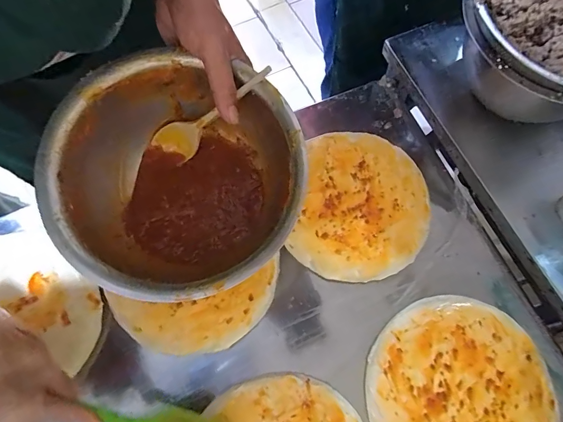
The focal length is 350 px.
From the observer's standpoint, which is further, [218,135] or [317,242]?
[317,242]

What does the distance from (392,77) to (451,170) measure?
17.0cm

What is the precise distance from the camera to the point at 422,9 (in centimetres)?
49.6

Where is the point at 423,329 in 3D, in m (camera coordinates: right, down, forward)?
(0.162, 0.135, 0.383)

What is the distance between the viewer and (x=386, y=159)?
457mm

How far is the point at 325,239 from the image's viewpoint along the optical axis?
1.406 ft

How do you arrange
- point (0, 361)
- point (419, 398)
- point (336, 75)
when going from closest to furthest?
point (0, 361), point (419, 398), point (336, 75)

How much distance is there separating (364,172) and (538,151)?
23.8 centimetres

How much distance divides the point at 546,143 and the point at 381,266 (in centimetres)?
28.3

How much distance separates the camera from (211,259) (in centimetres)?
31.7

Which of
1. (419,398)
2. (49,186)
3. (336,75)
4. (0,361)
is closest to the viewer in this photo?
(49,186)

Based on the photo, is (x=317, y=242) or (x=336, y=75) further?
(x=336, y=75)

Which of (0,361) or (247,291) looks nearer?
(0,361)

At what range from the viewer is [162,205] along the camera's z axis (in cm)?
33.7

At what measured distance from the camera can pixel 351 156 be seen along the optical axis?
18.32 inches

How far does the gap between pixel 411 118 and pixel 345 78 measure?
171 mm

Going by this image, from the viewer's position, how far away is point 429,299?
15.68 inches

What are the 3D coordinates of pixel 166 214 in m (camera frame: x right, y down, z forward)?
(-0.105, 0.004, 0.334)

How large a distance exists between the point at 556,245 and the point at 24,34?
1.767ft

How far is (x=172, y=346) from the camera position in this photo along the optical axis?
1.324ft

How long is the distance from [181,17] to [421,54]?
1.208 ft

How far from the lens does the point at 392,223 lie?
1.406 ft

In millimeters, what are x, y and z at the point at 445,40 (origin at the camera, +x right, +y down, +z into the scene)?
(244, -254, 498)
